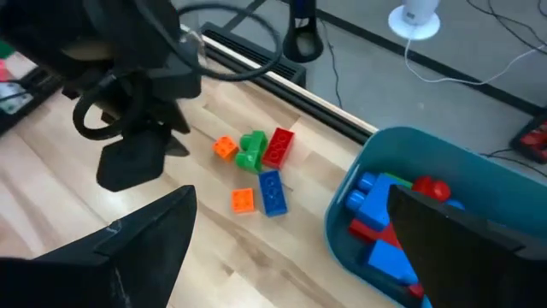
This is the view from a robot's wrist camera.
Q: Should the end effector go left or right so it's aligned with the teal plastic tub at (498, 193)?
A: The answer is right.
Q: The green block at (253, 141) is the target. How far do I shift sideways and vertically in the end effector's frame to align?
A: Move the gripper 42 mm left and 85 mm down.
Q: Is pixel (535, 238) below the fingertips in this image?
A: Yes.
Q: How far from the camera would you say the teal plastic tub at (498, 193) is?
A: Estimated at 325 mm.
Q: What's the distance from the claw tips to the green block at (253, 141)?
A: roughly 338 mm
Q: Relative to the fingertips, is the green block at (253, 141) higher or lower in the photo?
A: In the photo, the green block at (253, 141) appears higher than the fingertips.
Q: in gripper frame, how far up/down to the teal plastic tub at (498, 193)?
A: Go 105 mm down.
